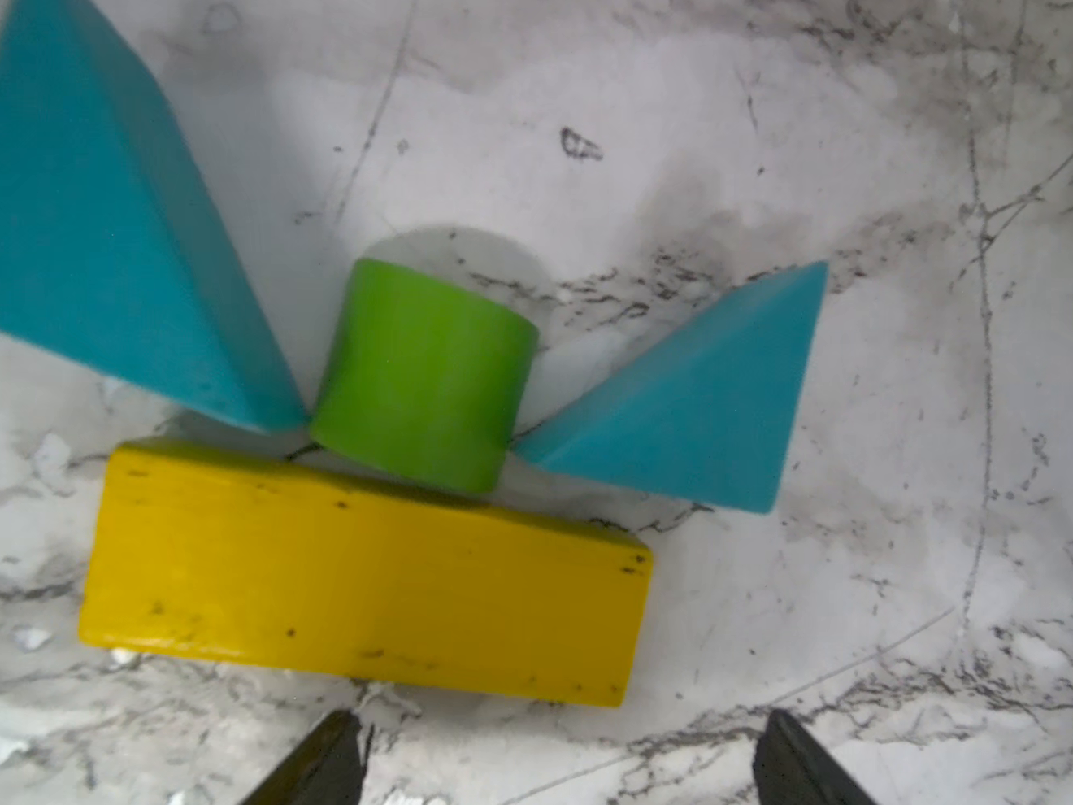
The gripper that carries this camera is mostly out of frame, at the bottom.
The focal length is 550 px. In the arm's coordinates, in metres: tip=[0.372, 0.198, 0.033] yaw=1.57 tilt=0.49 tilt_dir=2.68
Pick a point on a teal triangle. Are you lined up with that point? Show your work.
Teal triangle: pixel (683, 428)
Spot straight below the gripper: (550, 704)
Offset right in the image ~ 0.015 m
Offset up in the image ~ 0.053 m
Image right, in the arm's axes = (cos(yaw), sin(yaw)) = (cos(1.57), sin(1.57)) = (0.001, 1.000)
Image up, in the arm's axes = (-sin(yaw), cos(yaw)) = (-1.000, 0.001)
Move = offset right * image right + offset up * image up = 0.015 * (0.001, 1.000) + 0.053 * (-1.000, 0.001) = (-0.053, 0.015) m
New position = tip + move = (0.372, 0.198) + (-0.053, 0.015) = (0.319, 0.213) m
Distance to move = sqrt((-0.053)**2 + 0.015**2) = 0.055 m
Lined up (within 0.02 m)? 0.055 >= 0.02, so no
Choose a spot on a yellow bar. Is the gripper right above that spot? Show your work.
Yellow bar: pixel (266, 563)
Spot straight below the gripper: (550, 704)
Offset right in the image ~ -0.048 m
Offset up in the image ~ 0.033 m
Image right, in the arm's axes = (cos(yaw), sin(yaw)) = (cos(1.57), sin(1.57)) = (0.001, 1.000)
Image up, in the arm's axes = (-sin(yaw), cos(yaw)) = (-1.000, 0.001)
Move = offset right * image right + offset up * image up = -0.048 * (0.001, 1.000) + 0.033 * (-1.000, 0.001) = (-0.033, -0.048) m
New position = tip + move = (0.372, 0.198) + (-0.033, -0.048) = (0.339, 0.150) m
Distance to move = sqrt((-0.033)**2 + (-0.048)**2) = 0.058 m
Lined up (within 0.02 m)? 0.058 >= 0.02, so no
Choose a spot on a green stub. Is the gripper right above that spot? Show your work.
Green stub: pixel (433, 354)
Spot straight below the gripper: (550, 704)
Offset right in the image ~ -0.023 m
Offset up in the image ~ 0.064 m
Image right, in the arm's axes = (cos(yaw), sin(yaw)) = (cos(1.57), sin(1.57)) = (0.001, 1.000)
Image up, in the arm's axes = (-sin(yaw), cos(yaw)) = (-1.000, 0.001)
Move = offset right * image right + offset up * image up = -0.023 * (0.001, 1.000) + 0.064 * (-1.000, 0.001) = (-0.064, -0.023) m
New position = tip + move = (0.372, 0.198) + (-0.064, -0.023) = (0.308, 0.175) m
Distance to move = sqrt((-0.064)**2 + (-0.023)**2) = 0.068 m
Lined up (within 0.02 m)? 0.068 >= 0.02, so no
